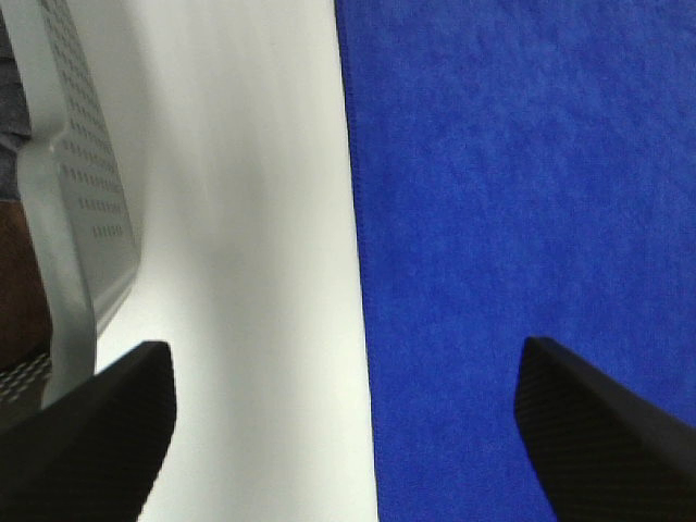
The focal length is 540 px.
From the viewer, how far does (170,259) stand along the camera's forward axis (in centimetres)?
32.3

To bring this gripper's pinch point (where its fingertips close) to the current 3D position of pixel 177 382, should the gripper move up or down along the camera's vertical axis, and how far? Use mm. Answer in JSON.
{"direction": "down", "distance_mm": 56}

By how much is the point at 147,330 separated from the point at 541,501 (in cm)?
29.6

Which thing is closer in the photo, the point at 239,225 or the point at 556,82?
the point at 239,225

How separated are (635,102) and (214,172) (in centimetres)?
30.5

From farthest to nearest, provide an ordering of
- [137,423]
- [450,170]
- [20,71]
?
1. [450,170]
2. [20,71]
3. [137,423]

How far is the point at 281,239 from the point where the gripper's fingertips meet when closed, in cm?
22.3

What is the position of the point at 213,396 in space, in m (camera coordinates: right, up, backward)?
(-0.081, -0.098, -0.330)

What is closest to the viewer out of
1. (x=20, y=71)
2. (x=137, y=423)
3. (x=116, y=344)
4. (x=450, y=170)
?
(x=137, y=423)

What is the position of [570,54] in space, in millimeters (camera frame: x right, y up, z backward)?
(158, 129, -382)

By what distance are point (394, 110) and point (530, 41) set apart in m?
0.111

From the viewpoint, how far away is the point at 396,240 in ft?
1.165

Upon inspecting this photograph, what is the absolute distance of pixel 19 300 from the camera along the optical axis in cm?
26.6

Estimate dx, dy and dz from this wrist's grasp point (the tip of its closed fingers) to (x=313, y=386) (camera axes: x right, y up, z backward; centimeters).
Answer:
(-2.0, -6.4, -22.4)

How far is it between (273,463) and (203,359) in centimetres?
8.0

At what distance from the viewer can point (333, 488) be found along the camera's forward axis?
0.349 m

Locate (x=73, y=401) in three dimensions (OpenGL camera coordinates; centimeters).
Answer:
(-4.5, -2.7, -8.9)

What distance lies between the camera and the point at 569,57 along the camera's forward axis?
1.253ft

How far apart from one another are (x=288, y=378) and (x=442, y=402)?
10.7 centimetres

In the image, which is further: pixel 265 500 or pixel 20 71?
pixel 265 500

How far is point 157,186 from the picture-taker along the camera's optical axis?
1.052 feet

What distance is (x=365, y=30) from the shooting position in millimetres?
348

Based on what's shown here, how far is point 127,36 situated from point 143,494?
0.931 ft

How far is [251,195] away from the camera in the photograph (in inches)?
13.13

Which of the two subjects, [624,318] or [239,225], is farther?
[624,318]

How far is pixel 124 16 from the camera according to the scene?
0.316m

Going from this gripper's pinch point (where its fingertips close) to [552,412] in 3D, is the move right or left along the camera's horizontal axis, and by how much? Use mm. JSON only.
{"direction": "right", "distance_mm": 40}
